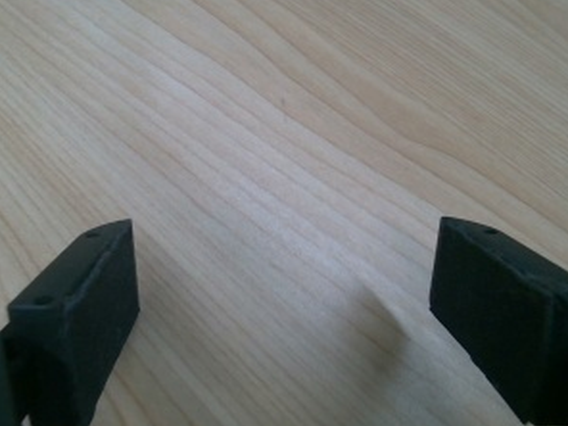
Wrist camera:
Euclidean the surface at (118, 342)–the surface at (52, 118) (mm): 78
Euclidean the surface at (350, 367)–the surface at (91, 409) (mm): 65
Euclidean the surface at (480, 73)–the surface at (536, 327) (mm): 128
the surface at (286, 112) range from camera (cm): 14.0
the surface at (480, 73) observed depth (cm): 16.8
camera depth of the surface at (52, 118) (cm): 12.0
